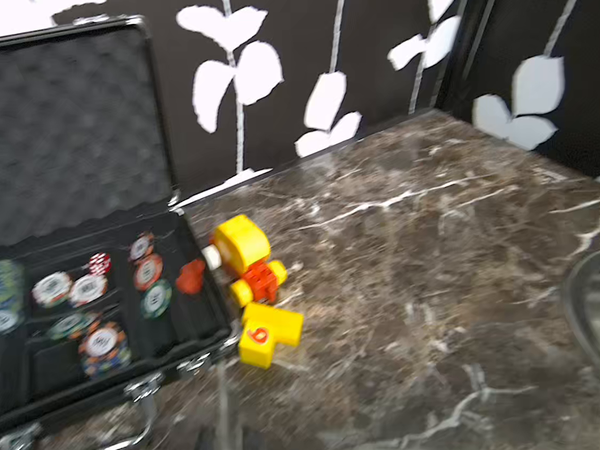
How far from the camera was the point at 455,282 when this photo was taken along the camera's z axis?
446mm

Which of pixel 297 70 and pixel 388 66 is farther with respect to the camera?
pixel 388 66

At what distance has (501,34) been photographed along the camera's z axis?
718 millimetres

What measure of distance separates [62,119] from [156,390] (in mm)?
270

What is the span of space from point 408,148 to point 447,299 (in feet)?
1.004

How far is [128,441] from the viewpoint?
27.8 centimetres

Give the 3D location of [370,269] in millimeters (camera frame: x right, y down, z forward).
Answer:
(79, 50, 451)

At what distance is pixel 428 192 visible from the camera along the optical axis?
0.567m

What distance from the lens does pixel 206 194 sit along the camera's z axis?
21.68 inches

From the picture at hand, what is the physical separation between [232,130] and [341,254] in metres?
0.236

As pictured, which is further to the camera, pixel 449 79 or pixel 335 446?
pixel 449 79

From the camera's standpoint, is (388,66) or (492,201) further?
(388,66)

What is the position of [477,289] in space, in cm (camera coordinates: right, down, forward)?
(18.8, 6.7, 44.0)

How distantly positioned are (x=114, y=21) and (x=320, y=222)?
1.063ft

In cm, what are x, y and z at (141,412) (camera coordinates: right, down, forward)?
(-14.3, 15.9, 29.9)

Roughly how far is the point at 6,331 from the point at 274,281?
0.282 metres

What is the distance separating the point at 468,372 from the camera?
1.200 ft

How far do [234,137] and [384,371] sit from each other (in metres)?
0.363

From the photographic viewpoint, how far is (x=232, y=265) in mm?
396

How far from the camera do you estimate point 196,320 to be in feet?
1.143

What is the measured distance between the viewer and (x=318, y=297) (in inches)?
16.22

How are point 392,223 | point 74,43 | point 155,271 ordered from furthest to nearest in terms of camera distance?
point 392,223
point 155,271
point 74,43

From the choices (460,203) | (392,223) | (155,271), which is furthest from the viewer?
(460,203)
